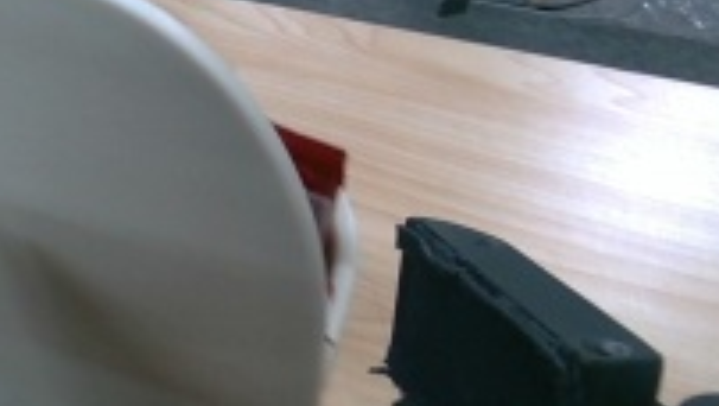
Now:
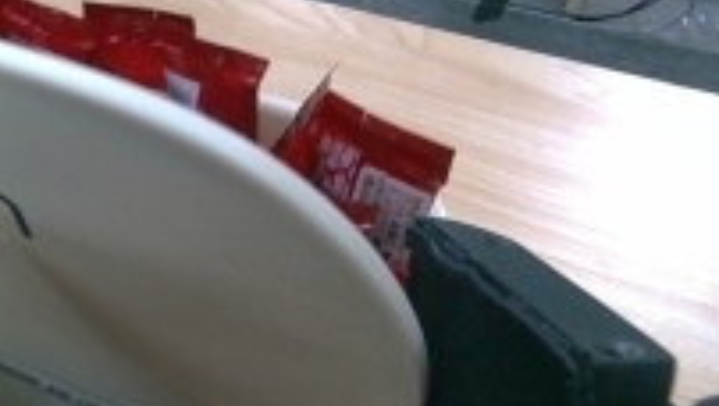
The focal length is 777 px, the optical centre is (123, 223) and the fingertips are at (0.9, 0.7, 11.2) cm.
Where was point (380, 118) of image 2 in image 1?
[294, 128]
